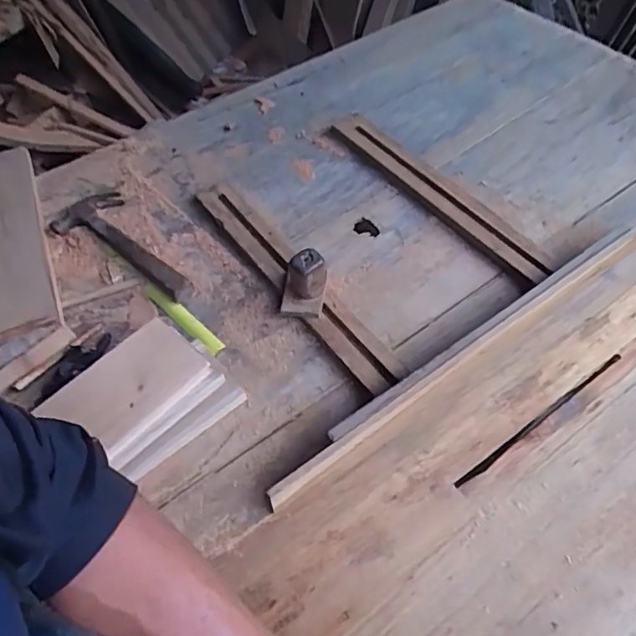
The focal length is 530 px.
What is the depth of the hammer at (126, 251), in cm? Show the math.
Opposite edges: (59, 212), (187, 283)
True size across the line of sight: about 21.0 cm
Size in the image = sqrt((187 - 59)^2 + (283 - 212)^2) = 146 px
Depth = focal length * true size / size in the image = 530 * 21.0 / 146 = 76.2 cm
